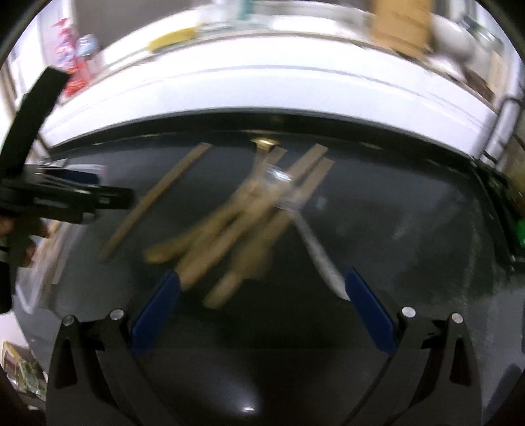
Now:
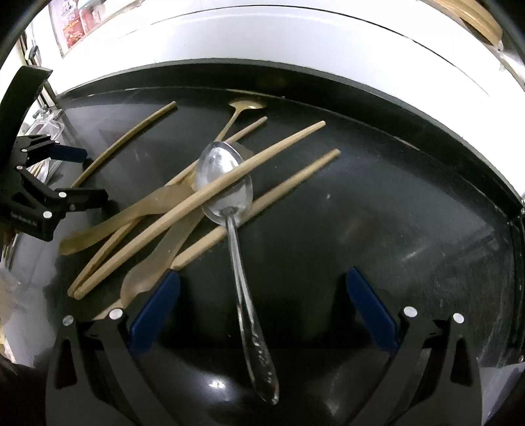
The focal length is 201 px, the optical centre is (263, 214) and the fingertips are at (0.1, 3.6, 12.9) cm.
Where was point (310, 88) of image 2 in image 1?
[308, 124]
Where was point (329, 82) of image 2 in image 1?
[319, 118]
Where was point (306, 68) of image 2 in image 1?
[304, 111]
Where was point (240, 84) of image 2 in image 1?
[257, 126]
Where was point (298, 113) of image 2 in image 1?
[303, 143]
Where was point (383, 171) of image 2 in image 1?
[365, 170]
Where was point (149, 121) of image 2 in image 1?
[188, 162]
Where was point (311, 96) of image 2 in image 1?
[308, 129]
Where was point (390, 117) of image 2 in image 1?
[360, 132]
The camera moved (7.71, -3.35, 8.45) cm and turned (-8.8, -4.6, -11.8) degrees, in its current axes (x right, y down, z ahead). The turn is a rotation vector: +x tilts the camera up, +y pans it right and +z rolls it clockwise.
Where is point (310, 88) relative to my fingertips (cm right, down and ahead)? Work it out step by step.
Same point in image 1: (308, 124)
Lens distortion: noticeable, but triangulation still works here
With the camera's turn undone = (308, 124) rotated by (8.8, 4.6, 11.8) degrees = (353, 96)
Shift in x = 353 − 310 = 43 px
Pixels from centre = 353 − 263 = 90 px
Depth = (focal length × move right − pixels from centre × move ahead) ÷ shift = (201 × 7.71 − 90 × 8.45) ÷ 43 = (1549.71 − 760.5) ÷ 43 = 789.21 ÷ 43 = 18.4 cm
Right of the camera ≈ 5.2 cm
Down from the camera ≈ -13.9 cm
Offset = (right, down, depth) − fingertips = (5.2, -13.9, 18.4) − (0.1, 3.6, 12.9) = (5.1, -17.5, 5.5) cm
If I closed now, would that point be between the fingertips? no
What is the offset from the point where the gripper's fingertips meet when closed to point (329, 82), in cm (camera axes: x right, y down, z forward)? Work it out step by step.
Same point in image 1: (319, 118)
Lens distortion: noticeable, but triangulation still works here
With the camera's turn undone = (319, 118) rotated by (8.8, 4.6, 11.8) degrees = (367, 91)
Shift in x = 367 − 329 = 38 px
Pixels from centre = 367 − 263 = 104 px
Depth = (focal length × move right − pixels from centre × move ahead) ÷ shift = (201 × 7.71 − 104 × 8.45) ÷ 38 = (1549.71 − 878.8) ÷ 38 = 670.91 ÷ 38 = 17.7 cm
Right of the camera ≈ 7.2 cm
Down from the camera ≈ -14.6 cm
Offset = (right, down, depth) − fingertips = (7.2, -14.6, 17.7) − (0.1, 3.6, 12.9) = (7.1, -18.2, 4.8) cm
If I closed now, would that point be between the fingertips? no
